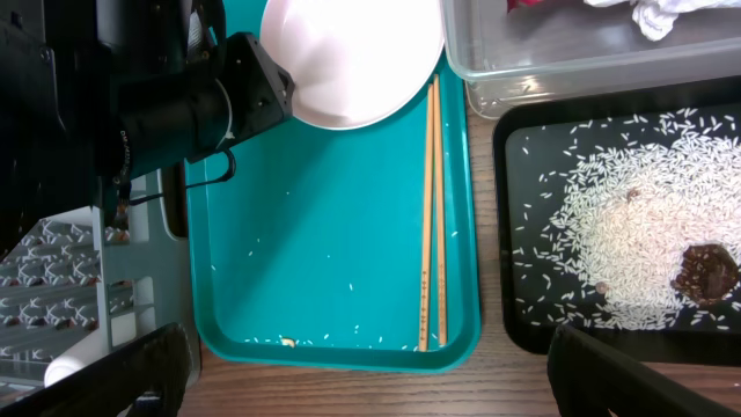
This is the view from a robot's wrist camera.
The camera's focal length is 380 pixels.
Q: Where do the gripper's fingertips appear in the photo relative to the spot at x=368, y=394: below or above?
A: Above
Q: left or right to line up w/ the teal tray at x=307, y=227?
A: Left
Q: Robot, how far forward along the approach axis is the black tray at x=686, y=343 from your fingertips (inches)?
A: About 5.4in
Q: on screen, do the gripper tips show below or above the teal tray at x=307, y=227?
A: Below
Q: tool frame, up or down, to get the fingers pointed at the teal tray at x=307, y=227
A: Down
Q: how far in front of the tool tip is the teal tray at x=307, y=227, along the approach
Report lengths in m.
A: About 0.264m
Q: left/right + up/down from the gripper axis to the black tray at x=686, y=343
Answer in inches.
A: 9.2in to the right, then 5.2in down
